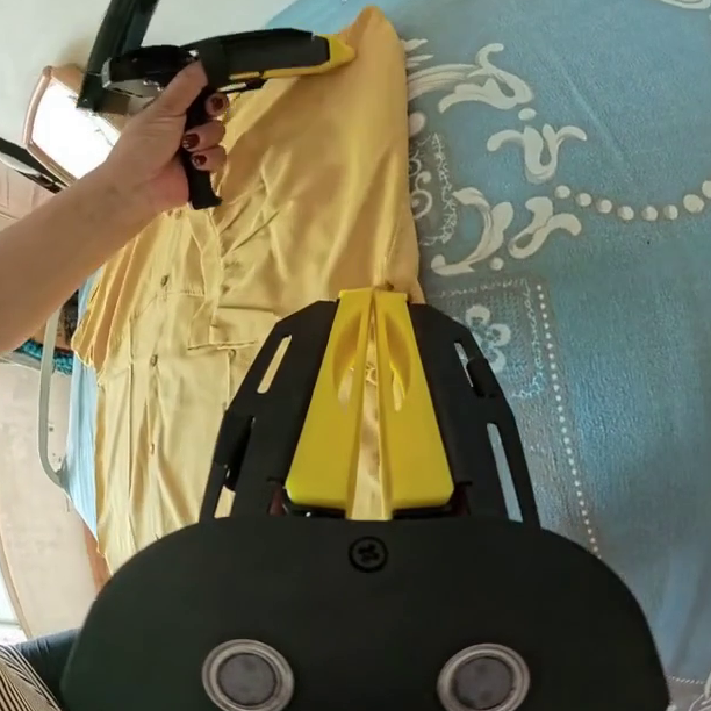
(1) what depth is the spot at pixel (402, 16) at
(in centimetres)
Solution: 19.2 cm
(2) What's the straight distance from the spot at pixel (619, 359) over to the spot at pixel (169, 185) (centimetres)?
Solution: 28.4 cm
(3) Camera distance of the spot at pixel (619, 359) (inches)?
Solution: 4.5 in
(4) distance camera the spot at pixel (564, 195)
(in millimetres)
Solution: 130 mm
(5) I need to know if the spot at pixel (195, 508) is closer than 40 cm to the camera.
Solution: yes
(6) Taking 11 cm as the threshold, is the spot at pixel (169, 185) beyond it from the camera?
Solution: yes
